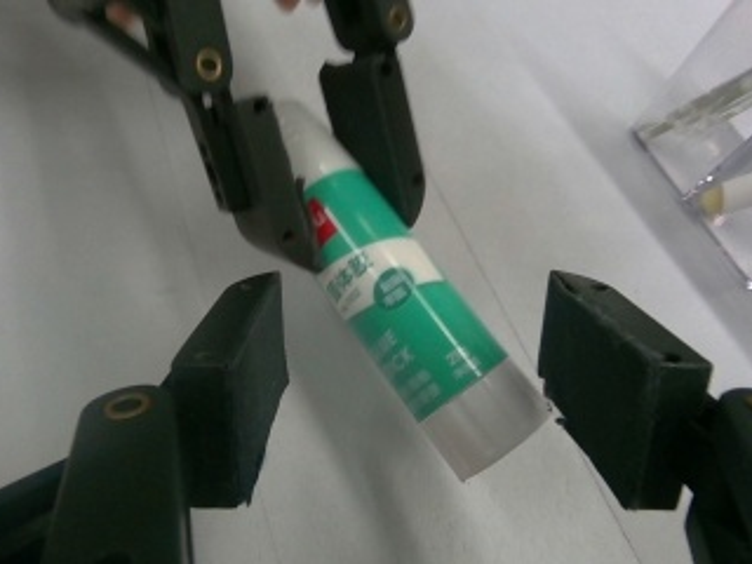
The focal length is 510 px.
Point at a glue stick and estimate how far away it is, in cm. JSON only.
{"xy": [473, 403], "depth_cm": 10.1}
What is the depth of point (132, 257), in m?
0.162
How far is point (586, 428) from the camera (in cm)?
8.3
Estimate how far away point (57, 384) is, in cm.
14.0
